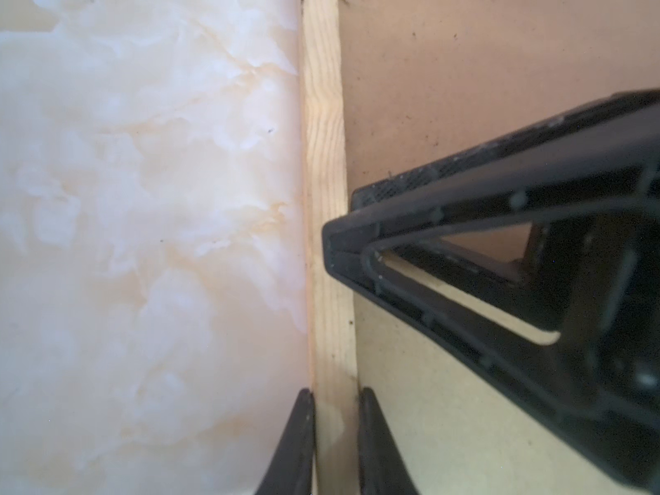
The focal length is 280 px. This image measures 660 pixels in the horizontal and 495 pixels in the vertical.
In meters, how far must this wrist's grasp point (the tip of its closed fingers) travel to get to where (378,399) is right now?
0.021

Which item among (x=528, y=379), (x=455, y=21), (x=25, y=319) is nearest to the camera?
(x=528, y=379)

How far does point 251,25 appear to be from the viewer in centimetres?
11.9

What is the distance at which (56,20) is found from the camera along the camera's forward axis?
0.350ft

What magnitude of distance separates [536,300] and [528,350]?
0.035 m

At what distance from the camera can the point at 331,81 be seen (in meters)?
0.100

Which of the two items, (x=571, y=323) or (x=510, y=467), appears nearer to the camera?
(x=571, y=323)

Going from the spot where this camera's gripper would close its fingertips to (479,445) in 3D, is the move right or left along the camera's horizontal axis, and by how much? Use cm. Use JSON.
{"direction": "right", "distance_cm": 5.8}

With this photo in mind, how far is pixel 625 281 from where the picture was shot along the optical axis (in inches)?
1.86

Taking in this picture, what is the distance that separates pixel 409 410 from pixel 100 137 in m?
0.152

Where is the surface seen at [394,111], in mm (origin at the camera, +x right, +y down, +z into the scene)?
(27, -52, 114)

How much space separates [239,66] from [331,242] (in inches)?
3.47

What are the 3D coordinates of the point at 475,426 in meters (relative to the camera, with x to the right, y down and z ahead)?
(0.058, 0.066, 0.108)

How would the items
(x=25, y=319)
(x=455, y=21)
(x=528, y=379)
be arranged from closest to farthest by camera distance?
1. (x=528, y=379)
2. (x=25, y=319)
3. (x=455, y=21)

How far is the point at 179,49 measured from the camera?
0.113 metres

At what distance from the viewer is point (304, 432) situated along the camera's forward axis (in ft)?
0.239

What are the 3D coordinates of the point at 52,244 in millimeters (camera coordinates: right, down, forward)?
(-97, -1, 99)

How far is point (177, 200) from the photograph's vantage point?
10.7 cm

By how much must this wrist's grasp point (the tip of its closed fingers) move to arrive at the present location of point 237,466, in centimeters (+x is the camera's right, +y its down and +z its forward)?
(-3.4, 2.3, 0.6)

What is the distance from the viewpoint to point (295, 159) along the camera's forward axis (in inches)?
4.55

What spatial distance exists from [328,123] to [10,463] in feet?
0.482

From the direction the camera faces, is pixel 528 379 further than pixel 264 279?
No

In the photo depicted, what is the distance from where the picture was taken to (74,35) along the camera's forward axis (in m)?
0.107

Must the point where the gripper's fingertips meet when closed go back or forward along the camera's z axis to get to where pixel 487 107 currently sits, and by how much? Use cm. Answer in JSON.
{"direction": "forward", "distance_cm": 2.7}

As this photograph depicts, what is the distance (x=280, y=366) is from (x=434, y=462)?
6.9cm

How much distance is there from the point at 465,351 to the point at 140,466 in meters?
0.112
